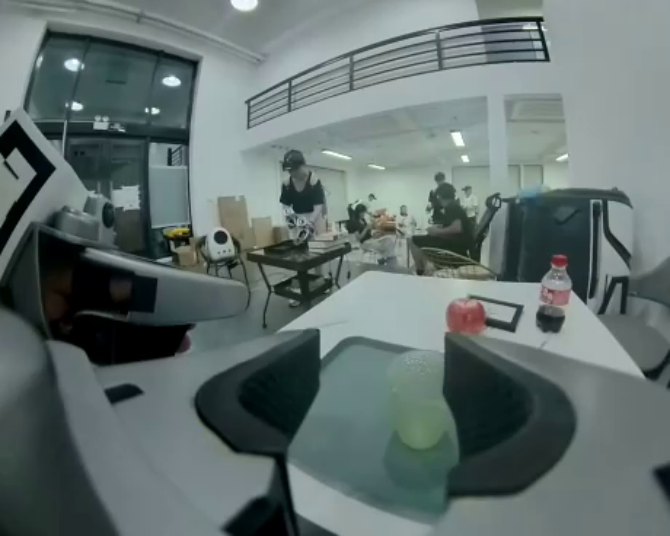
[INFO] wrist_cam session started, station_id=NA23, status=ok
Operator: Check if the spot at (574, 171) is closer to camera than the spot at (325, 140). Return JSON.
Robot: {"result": true}
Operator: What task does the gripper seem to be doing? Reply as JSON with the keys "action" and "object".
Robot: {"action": "reaching to grasp", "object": "light green cup"}
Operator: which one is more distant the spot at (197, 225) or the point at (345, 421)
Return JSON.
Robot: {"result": "spot at (197, 225)"}
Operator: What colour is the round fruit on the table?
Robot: The fruit is red.
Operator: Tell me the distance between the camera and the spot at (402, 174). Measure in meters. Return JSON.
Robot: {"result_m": 6.16}
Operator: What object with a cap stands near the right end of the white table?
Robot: It is a plastic bottle of dark soda.
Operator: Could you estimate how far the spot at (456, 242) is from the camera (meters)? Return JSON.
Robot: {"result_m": 1.90}
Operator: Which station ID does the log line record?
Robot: NA23
